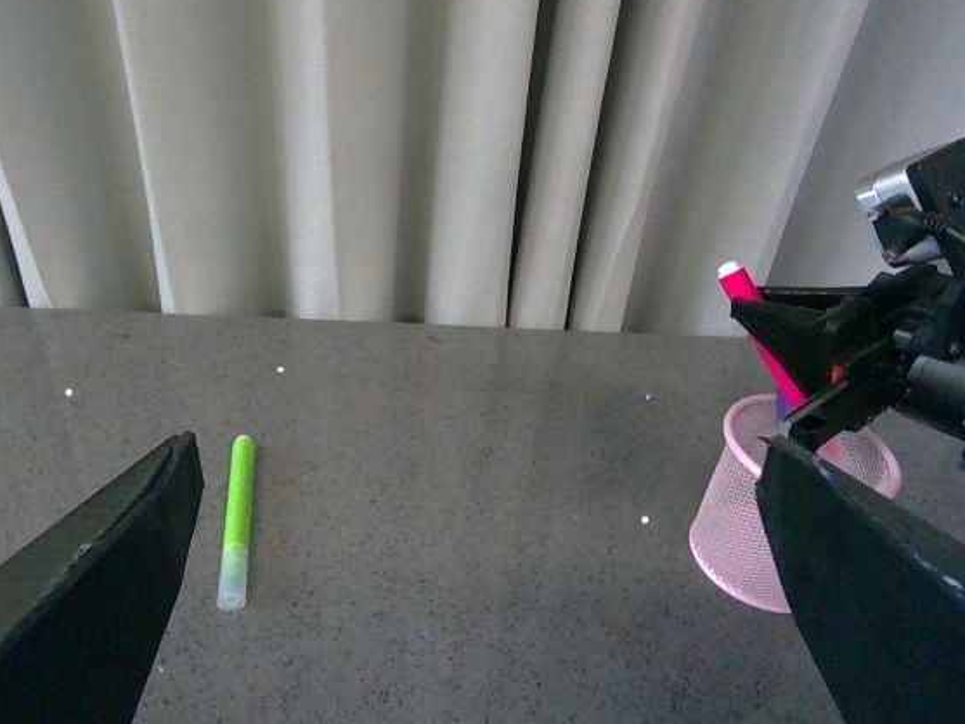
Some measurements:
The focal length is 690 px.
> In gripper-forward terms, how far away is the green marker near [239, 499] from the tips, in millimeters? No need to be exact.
around 253 mm
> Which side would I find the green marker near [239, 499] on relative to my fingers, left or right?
left
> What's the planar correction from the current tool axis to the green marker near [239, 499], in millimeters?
left by 119 mm, then down by 257 mm
